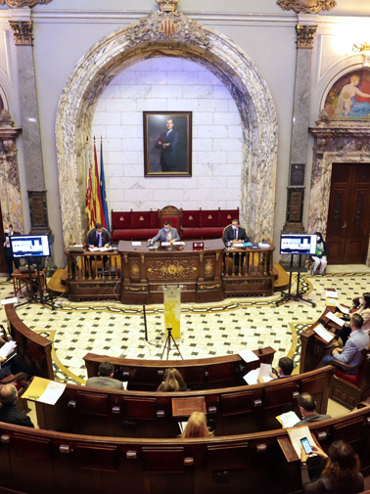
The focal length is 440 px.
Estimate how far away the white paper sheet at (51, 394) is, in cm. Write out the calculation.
Opposite edges: (58, 382), (45, 403)
Actual size ≈ 26.7 cm
Apparent size = √((58 - 45)² + (403 - 382)²) = 25 px
Distance = focal length · actual size / apparent size = 440 · 26.7 / 25 = 469.9 cm
